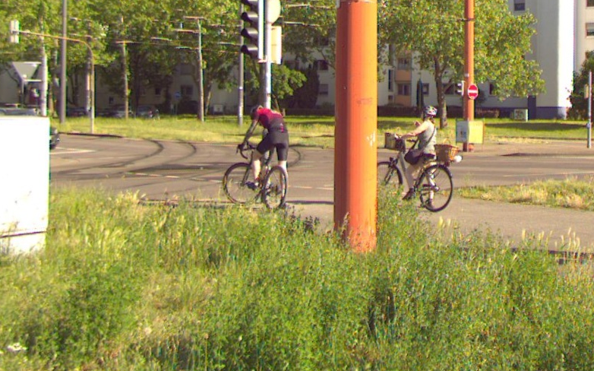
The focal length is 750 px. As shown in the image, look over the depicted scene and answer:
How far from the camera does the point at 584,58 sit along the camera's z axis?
187 feet

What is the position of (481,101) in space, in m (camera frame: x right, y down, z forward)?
(19.41, -8.33, 75.99)

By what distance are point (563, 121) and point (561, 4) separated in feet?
47.2

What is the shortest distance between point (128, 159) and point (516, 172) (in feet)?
41.3

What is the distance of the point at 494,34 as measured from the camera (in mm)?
56009

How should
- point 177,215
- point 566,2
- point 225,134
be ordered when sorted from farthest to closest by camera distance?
point 566,2
point 225,134
point 177,215

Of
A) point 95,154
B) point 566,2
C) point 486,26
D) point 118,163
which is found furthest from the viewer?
point 566,2

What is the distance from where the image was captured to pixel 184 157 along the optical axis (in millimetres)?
25001

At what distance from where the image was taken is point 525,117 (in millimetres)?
61875

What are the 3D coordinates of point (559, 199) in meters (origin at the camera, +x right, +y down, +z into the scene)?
(4.41, 0.25, 12.19)

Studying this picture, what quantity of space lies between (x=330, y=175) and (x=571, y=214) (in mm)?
4649

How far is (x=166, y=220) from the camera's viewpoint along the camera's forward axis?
8.12 meters

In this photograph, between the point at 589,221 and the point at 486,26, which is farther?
the point at 486,26

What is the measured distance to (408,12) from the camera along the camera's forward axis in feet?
163

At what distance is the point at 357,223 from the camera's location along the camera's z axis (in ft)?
25.1

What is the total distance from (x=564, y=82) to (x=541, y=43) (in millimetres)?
9635

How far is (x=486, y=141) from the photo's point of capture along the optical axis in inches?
1297

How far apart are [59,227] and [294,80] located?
68.2 meters

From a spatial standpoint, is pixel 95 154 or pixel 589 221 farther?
pixel 95 154

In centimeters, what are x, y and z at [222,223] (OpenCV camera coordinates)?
(-74, 37, 805)

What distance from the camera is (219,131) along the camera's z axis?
1612 inches

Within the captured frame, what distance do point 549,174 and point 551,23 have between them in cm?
5534

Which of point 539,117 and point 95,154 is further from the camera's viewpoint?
point 539,117
